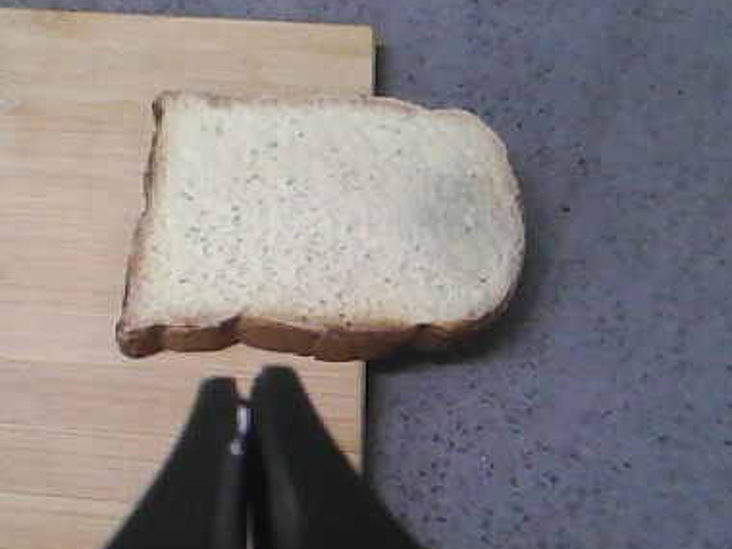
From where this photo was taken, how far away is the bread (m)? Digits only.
0.343
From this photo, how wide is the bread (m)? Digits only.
0.137
